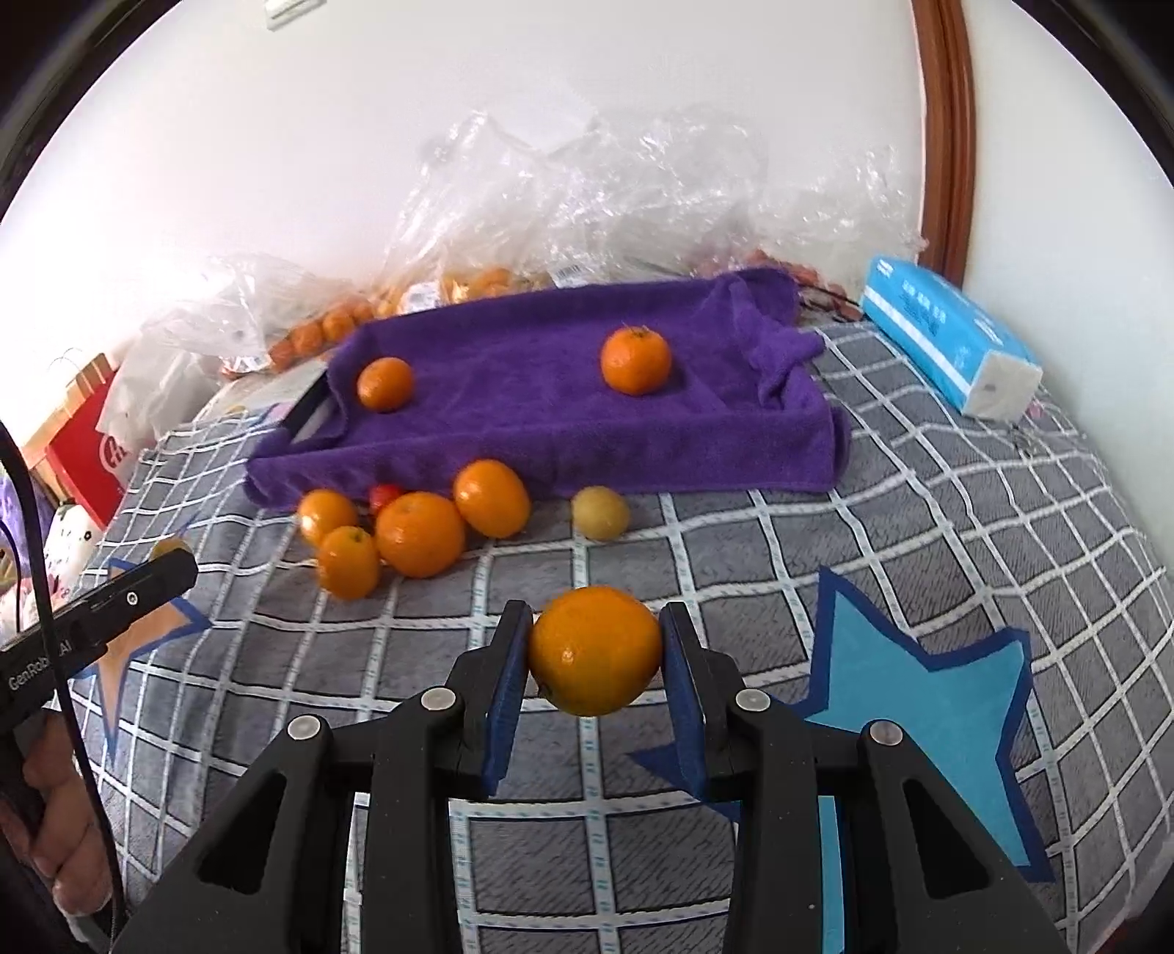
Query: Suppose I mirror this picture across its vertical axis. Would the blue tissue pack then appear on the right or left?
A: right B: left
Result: B
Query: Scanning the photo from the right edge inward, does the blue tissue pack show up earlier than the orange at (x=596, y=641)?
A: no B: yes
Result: B
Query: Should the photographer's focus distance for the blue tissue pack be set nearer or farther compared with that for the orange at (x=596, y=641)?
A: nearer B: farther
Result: B
